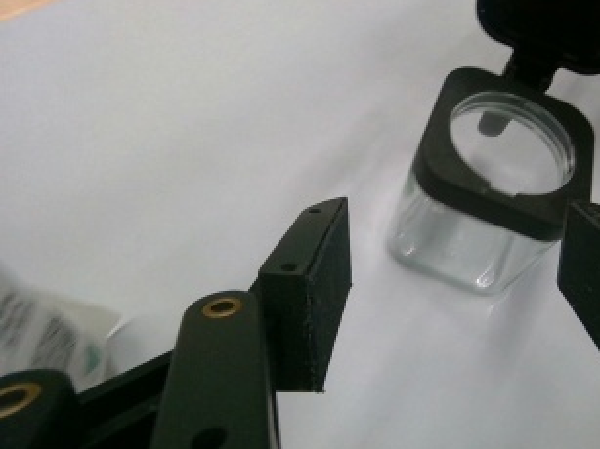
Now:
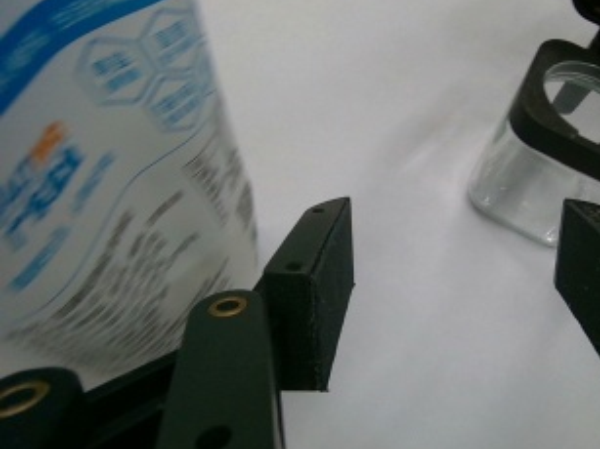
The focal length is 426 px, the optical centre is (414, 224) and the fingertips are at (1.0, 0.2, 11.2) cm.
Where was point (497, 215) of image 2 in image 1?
[421, 264]
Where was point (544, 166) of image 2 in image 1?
[461, 219]
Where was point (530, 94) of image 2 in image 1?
[432, 144]
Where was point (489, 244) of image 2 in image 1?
[416, 295]
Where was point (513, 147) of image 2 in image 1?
[423, 201]
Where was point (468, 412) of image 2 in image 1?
out of view
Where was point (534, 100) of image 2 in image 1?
[437, 151]
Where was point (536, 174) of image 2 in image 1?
[455, 225]
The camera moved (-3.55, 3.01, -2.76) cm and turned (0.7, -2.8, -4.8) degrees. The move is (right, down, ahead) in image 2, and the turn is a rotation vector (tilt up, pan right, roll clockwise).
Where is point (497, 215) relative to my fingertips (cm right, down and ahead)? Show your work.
Match in image 1: (421, 264)
Lens distortion: small
Without the rotation = (421, 264) rotated by (-0.7, 2.8, 4.8) degrees = (438, 271)
Shift in x = 438 − 497 = -59 px
Pixels from centre = 438 − 414 = 24 px
Depth = (focal length × move right − pixels from centre × move ahead) ÷ shift = (426 × (-3.55) − 24 × (-2.76)) ÷ (-59) = (-1512.3 − (-66.24)) ÷ (-59) = -1446.06 ÷ (-59) = 24.5 cm
Right of the camera = (x − centre x) × depth ÷ focal length = (497 − 414) × 24.5 ÷ 426 = 4.8 cm
Down from the camera = (y − centre y) × depth ÷ focal length = (215 − 224) × 24.5 ÷ 426 = -0.5 cm
From the fingertips = (right, down, depth) − fingertips = (4.8, -0.5, 24.5) − (1.0, 0.2, 11.2) = (3.8, -0.7, 13.3) cm
Between the fingers? no
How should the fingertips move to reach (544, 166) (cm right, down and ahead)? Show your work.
Match in image 1: (461, 219)
Lens distortion: small
Without the rotation = (461, 219) rotated by (-0.7, 2.8, 4.8) degrees = (482, 229)
Shift in y = 229 − 166 = 63 px
Pixels from centre = 229 − 224 = 5 px
Depth = (focal length × move down − pixels from centre × move ahead) ÷ shift = (426 × 3.01 − 5 × (-2.76)) ÷ 63 = (1282.26 − (-13.8)) ÷ 63 = 1296.06 ÷ 63 = 20.6 cm
Right of the camera = (x − centre x) × depth ÷ focal length = (544 − 414) × 20.6 ÷ 426 = 6.3 cm
Down from the camera = (y − centre y) × depth ÷ focal length = (166 − 224) × 20.6 ÷ 426 = -2.8 cm
From the fingertips = (right, down, depth) − fingertips = (6.3, -2.8, 20.6) − (1.0, 0.2, 11.2) = (5.3, -3.0, 9.4) cm
Between the fingers? no
